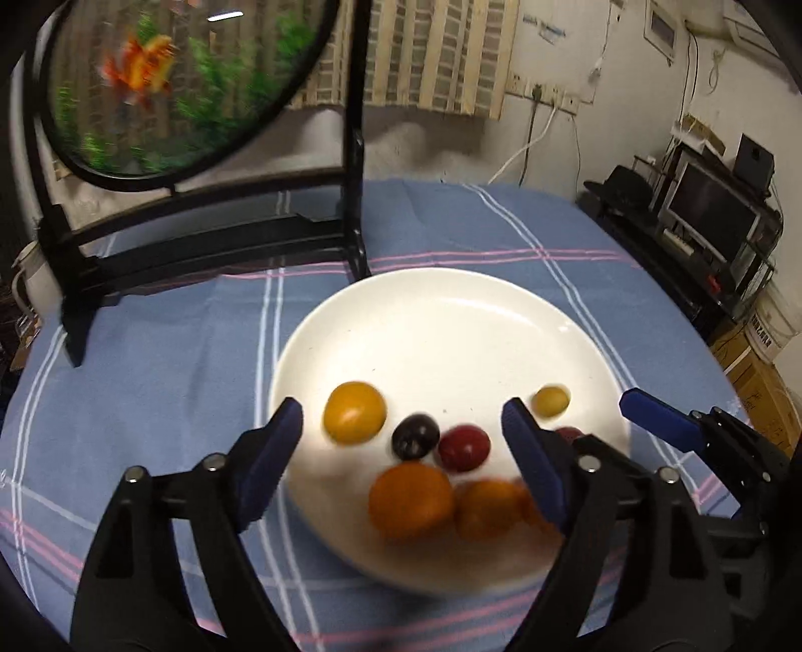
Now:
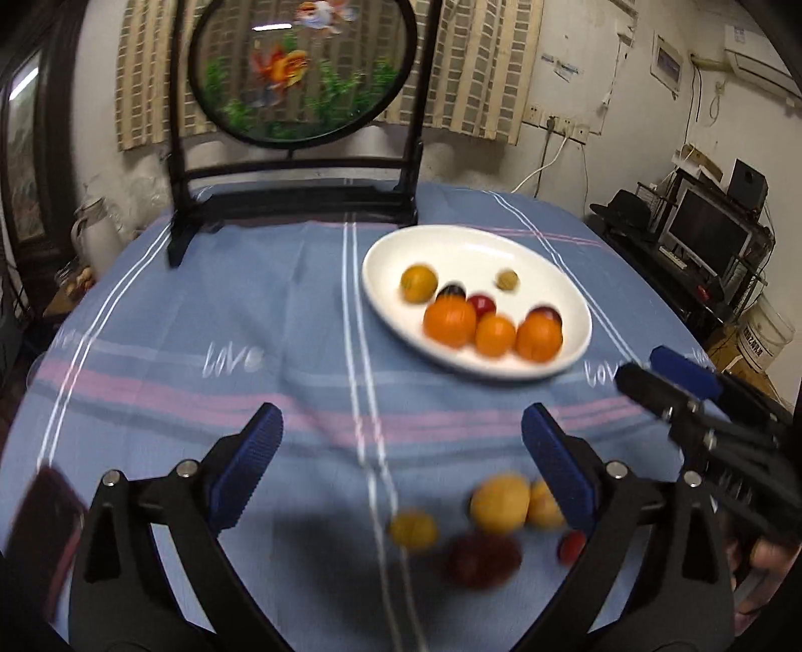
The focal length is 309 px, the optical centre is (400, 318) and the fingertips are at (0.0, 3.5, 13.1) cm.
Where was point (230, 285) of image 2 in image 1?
[121, 410]
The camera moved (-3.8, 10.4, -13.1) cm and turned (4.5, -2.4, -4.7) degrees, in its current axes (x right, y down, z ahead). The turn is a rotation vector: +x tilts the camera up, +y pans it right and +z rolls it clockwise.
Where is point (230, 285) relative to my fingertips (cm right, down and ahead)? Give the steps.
Same point in image 1: (121, 410)
Lens distortion: too large to triangulate
Estimated depth ≈ 29.6 cm
Right of the camera ≈ -18.4 cm
Down from the camera ≈ -3.5 cm
Offset = (right, down, depth) - fingertips = (-18.4, -3.5, 29.6) - (0.0, 3.5, 13.1) = (-18.4, -7.0, 16.5) cm
Between the fingers? no
